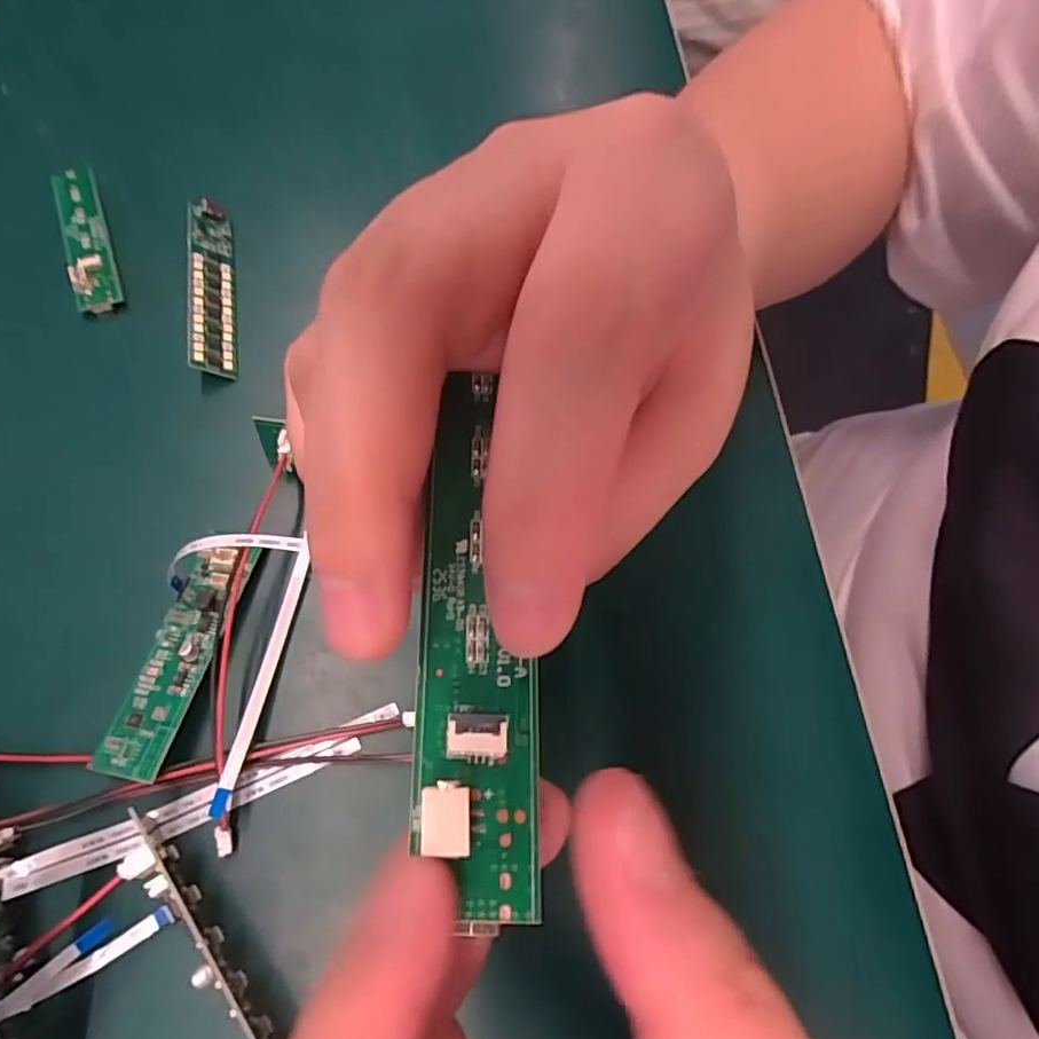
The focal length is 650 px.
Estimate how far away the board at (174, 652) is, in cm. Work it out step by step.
Edge pixels: (219, 548), (121, 780)
True size ~ 7.8 cm
Size in pixels = sqrt((219 - 121)**2 + (780 - 548)**2) = 252 px
Depth = focal length * true size / size in pixels = 650 * 7.8 / 252 = 20.1 cm
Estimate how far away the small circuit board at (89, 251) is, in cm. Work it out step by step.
Edge pixels: (68, 168), (105, 315)
True size ~ 6.3 cm
Size in pixels = sqrt((105 - 68)**2 + (315 - 168)**2) = 152 px
Depth = focal length * true size / size in pixels = 650 * 6.3 / 152 = 26.9 cm
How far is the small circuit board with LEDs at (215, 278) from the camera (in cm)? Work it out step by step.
Edge pixels: (209, 200), (211, 376)
True size ~ 7.0 cm
Size in pixels = sqrt((211 - 209)**2 + (376 - 200)**2) = 176 px
Depth = focal length * true size / size in pixels = 650 * 7.0 / 176 = 25.9 cm
